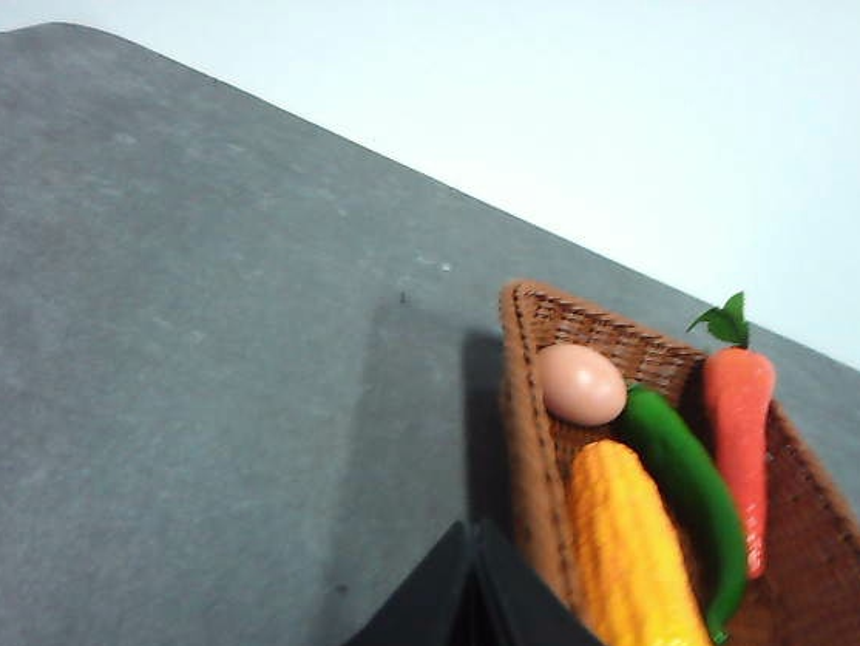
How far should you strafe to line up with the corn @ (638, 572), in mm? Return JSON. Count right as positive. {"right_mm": 61}
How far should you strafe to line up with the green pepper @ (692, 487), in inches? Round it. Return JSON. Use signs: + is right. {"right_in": 5}
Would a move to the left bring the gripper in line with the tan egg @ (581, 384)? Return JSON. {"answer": false}
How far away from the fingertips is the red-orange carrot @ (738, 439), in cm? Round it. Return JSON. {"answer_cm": 32}
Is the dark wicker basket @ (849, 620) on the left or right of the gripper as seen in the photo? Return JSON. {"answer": "right"}
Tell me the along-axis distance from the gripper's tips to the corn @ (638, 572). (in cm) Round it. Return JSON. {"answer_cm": 12}
